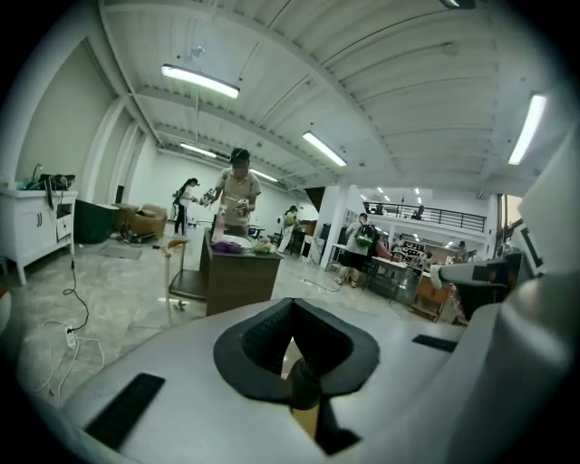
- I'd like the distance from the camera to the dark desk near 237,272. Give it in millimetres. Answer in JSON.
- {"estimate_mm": 783}
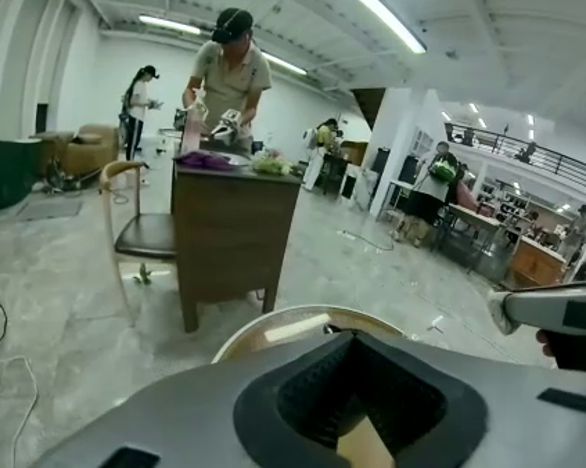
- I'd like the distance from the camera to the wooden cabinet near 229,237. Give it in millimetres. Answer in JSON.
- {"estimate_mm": 822}
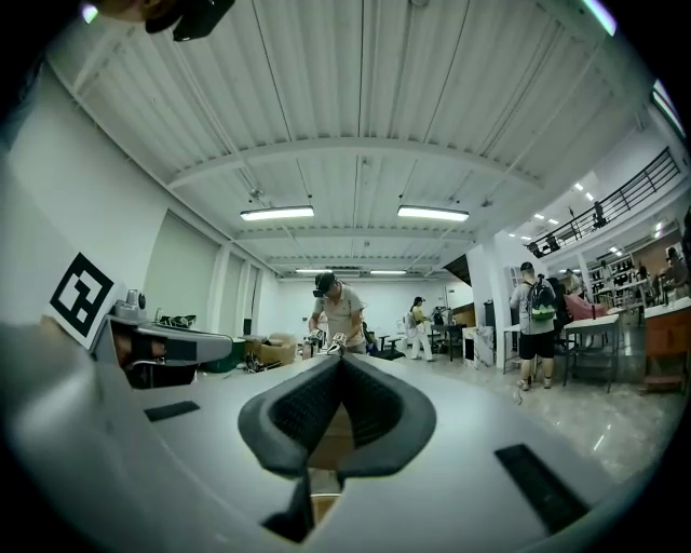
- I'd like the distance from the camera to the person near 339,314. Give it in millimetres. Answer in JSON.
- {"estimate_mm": 1559}
